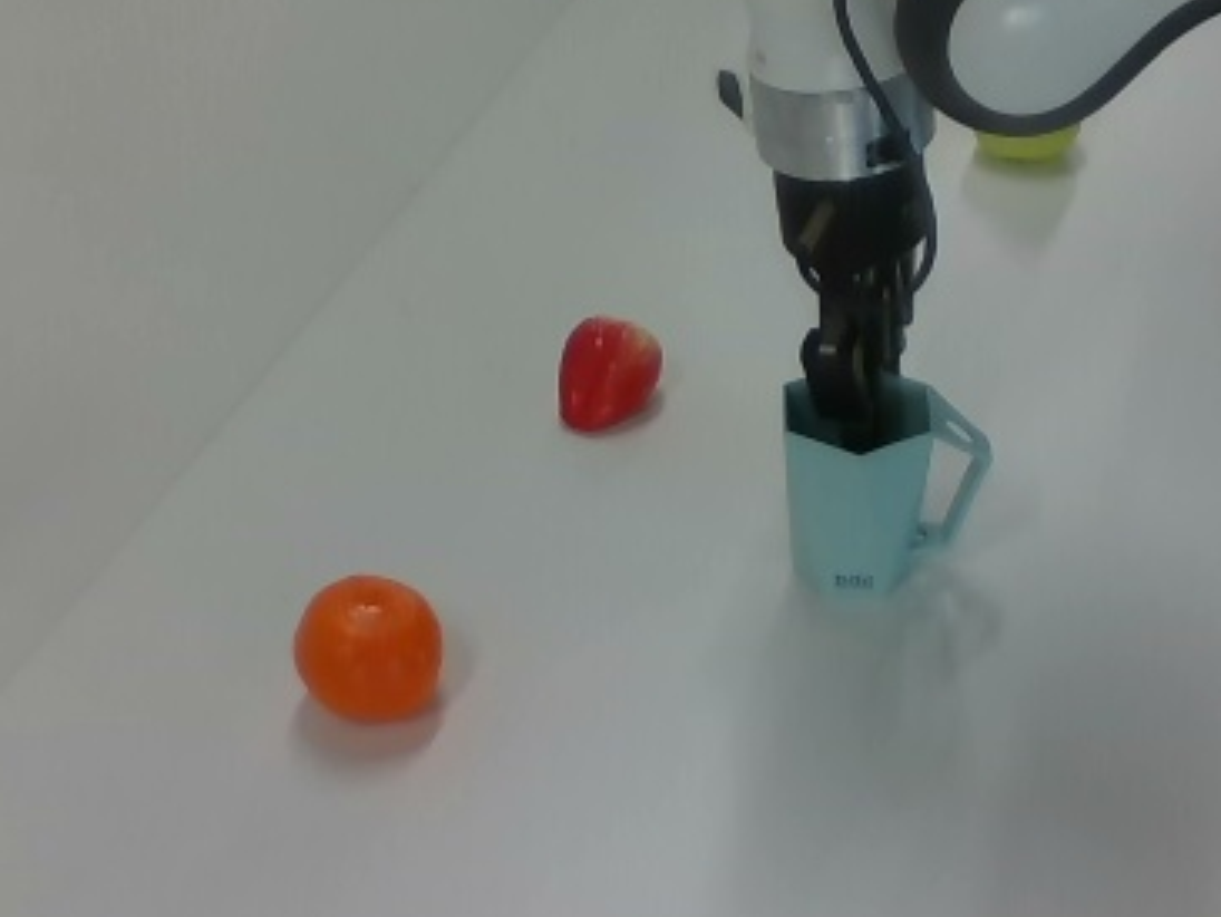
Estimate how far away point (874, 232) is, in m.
0.988
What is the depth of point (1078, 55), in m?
0.820
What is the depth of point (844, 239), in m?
0.991
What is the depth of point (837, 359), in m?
1.001
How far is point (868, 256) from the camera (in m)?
0.996
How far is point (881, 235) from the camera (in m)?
0.990
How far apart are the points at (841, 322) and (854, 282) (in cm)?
2.1
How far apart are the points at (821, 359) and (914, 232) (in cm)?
7.7
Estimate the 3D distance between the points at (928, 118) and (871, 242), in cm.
6.5
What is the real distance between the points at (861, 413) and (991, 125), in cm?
21.0
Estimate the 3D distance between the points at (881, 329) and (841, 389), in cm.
4.0
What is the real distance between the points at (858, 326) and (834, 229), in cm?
5.6
